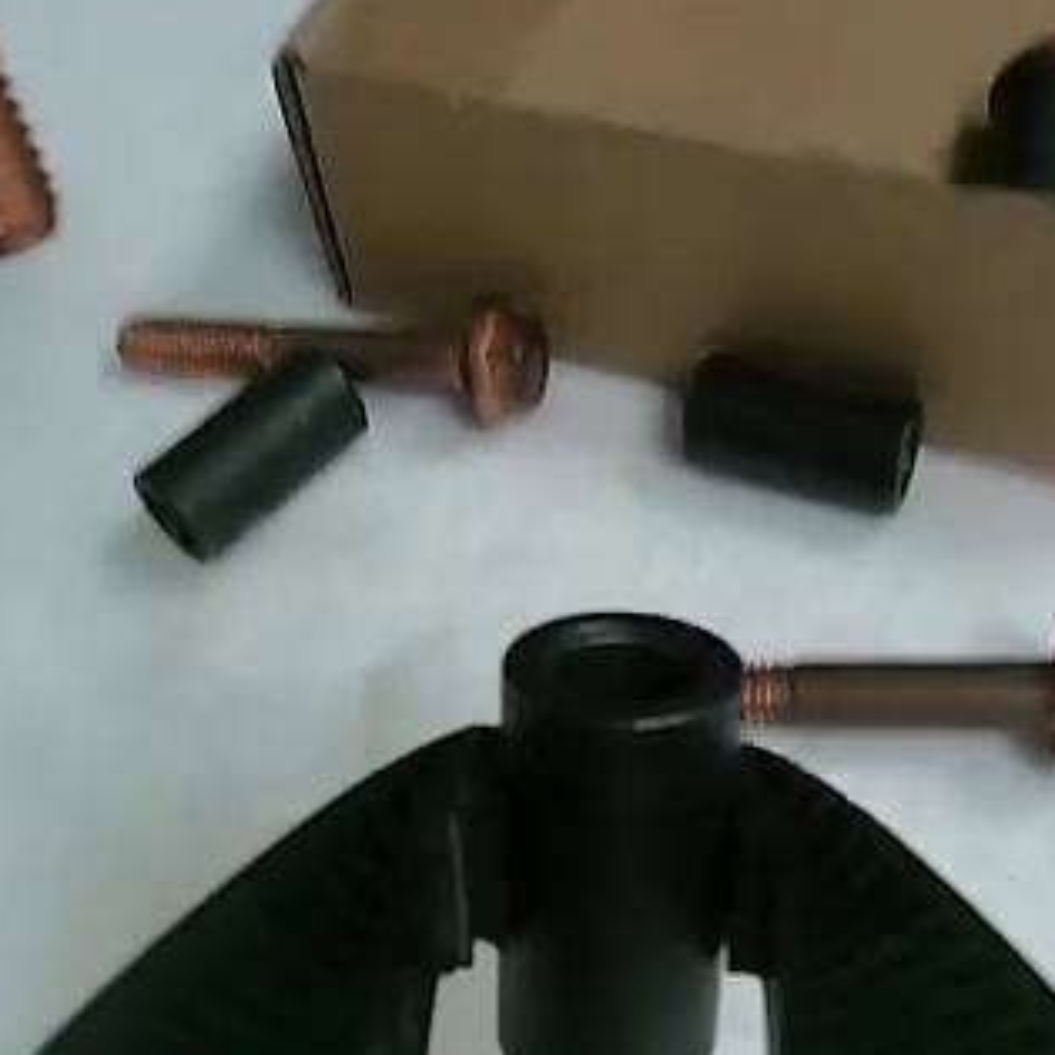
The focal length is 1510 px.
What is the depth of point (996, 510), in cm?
23.7
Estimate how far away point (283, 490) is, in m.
0.24
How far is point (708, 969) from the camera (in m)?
0.13
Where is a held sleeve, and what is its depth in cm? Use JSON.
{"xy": [617, 865], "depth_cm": 12.5}
